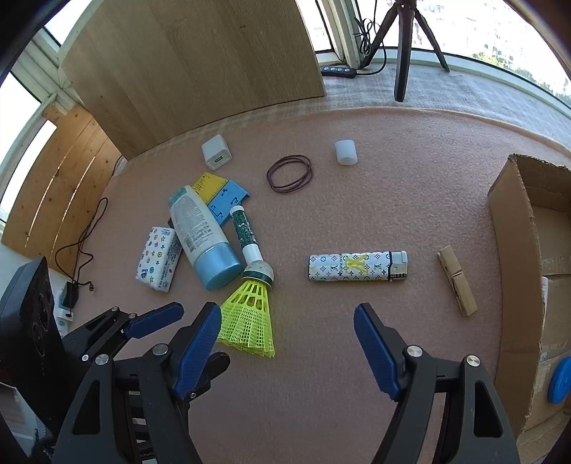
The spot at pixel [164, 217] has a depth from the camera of twelve inches.
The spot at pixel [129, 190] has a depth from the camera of fifteen inches.
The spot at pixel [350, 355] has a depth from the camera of six inches.
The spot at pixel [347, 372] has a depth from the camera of six inches.
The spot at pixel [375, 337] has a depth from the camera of three inches.
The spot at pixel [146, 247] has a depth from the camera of ten inches.
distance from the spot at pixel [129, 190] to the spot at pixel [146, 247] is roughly ten inches
